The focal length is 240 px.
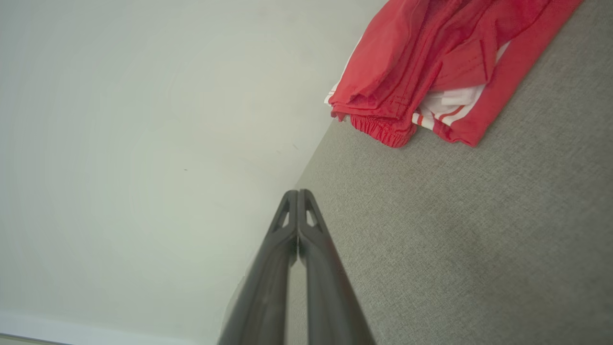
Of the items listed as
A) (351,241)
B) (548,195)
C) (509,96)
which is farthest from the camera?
(351,241)

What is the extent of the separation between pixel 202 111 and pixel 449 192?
555mm

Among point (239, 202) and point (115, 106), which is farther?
point (239, 202)

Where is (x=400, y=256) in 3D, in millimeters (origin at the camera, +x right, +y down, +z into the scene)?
(79, 55, 198)

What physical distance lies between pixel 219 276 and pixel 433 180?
822 mm

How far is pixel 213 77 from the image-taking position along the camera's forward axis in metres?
0.52

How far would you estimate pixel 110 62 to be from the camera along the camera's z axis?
478 millimetres

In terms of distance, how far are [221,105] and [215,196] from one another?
25.4cm

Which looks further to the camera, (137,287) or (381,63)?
(137,287)

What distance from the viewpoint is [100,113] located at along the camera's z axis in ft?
1.72

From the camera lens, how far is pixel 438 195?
186 mm

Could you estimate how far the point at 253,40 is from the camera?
1.628 feet

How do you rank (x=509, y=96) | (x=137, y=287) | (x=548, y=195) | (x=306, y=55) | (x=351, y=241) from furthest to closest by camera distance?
(x=137, y=287), (x=306, y=55), (x=351, y=241), (x=509, y=96), (x=548, y=195)

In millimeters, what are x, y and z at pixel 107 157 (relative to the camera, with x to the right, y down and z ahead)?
(-505, -86, 582)

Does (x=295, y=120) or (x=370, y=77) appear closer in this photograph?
(x=370, y=77)

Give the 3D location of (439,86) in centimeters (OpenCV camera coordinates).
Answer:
(10.2, -8.1, 17.8)

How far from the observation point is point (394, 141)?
220 mm

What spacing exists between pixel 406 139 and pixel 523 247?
12.5 centimetres

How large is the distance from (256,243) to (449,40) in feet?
2.36

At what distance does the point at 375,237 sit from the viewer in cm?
22.9

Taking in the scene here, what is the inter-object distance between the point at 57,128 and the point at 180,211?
0.34 m

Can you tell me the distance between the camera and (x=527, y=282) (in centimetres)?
12.1

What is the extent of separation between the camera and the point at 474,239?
0.15 m
